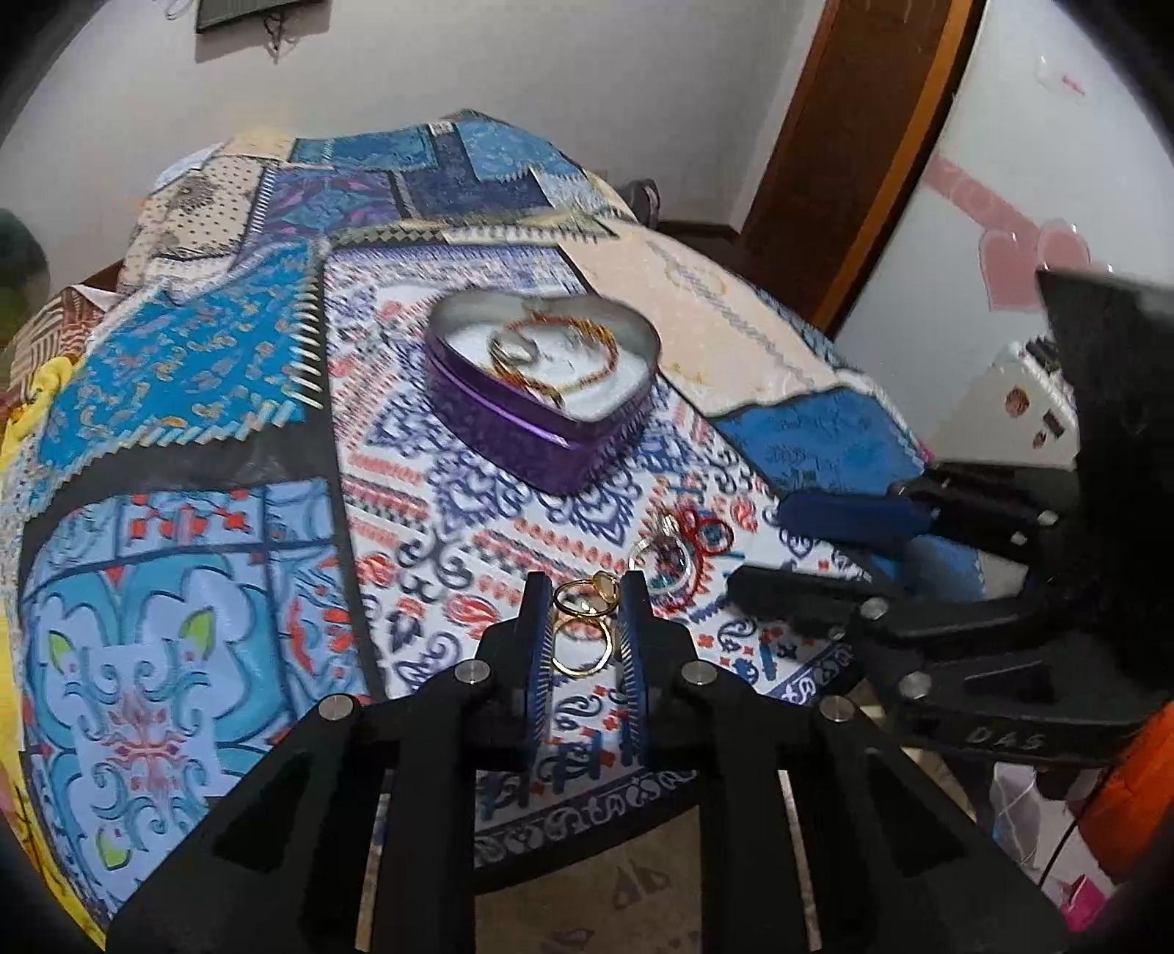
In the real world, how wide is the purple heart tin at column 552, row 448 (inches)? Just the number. 3.3
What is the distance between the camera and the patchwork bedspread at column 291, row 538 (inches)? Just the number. 5.2
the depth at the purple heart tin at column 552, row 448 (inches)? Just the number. 5.7
